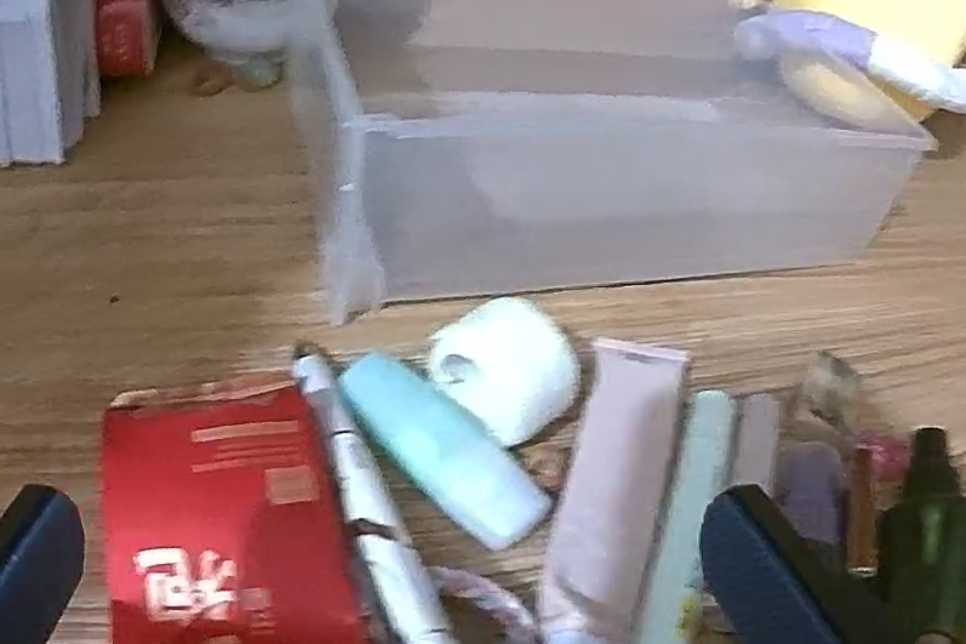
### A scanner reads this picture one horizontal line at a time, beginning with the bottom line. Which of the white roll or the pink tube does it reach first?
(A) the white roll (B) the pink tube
(B) the pink tube

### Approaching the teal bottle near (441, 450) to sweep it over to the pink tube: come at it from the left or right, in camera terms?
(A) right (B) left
(B) left

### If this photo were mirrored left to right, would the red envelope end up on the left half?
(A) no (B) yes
(A) no

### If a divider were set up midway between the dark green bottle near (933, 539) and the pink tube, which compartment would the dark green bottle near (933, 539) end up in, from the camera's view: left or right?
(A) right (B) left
(A) right

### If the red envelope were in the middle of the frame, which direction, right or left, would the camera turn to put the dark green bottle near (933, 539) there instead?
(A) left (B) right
(B) right

